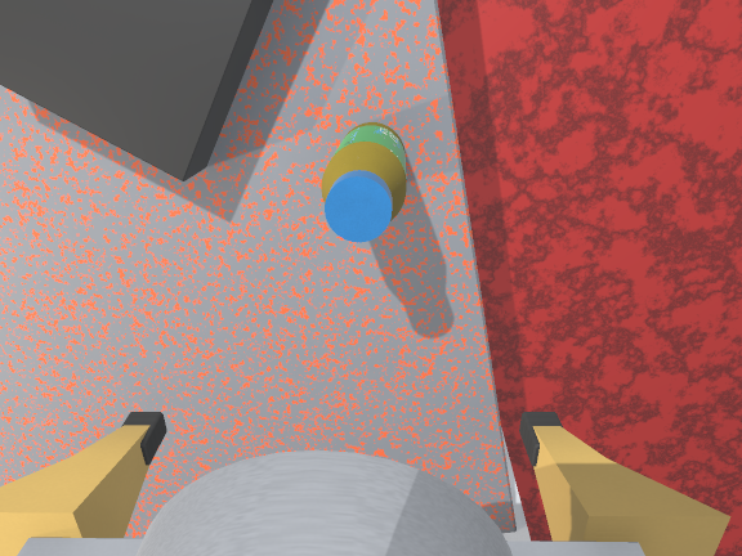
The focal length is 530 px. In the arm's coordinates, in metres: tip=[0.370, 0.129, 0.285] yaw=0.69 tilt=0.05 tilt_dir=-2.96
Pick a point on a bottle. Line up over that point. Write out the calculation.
Bottle: at (365, 182)
Going straight down, the gripper lands at: (375, 205)
Error right in the picture ≈ 0.001 m
Error up in the picture ≈ 0.045 m
Picture right, in the arm's axes = (cos(yaw), sin(yaw)) = (cos(0.69), sin(0.69)) = (0.771, 0.637)
Picture up, in the arm's axes = (-sin(yaw), cos(yaw)) = (-0.637, 0.771)
Move = error right · picture right + error up · picture up = 0.001 · (0.771, 0.637) + 0.045 · (-0.637, 0.771) = (-0.028, 0.035) m
Target = tip + move = (0.370, 0.129) + (-0.028, 0.035) = (0.342, 0.164) m
Distance to move = √((-0.028)² + 0.035²) = 0.045 m
Lined up already (within 0.02 m)? 0.045 ≥ 0.02, so no
